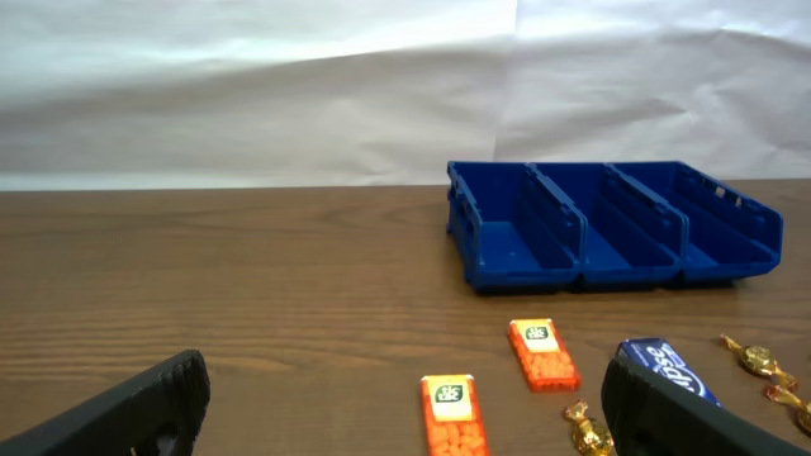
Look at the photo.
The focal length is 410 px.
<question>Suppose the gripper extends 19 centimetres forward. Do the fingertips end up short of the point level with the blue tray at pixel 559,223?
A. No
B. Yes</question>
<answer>B.</answer>
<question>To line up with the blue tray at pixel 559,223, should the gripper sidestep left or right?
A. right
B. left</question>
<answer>A.</answer>
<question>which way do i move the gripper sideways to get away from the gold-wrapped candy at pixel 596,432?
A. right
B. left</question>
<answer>B.</answer>
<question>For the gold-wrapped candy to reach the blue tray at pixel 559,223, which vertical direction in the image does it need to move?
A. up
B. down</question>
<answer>A.</answer>
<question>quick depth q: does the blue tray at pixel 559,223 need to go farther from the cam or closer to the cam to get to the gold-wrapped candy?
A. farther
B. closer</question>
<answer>B.</answer>
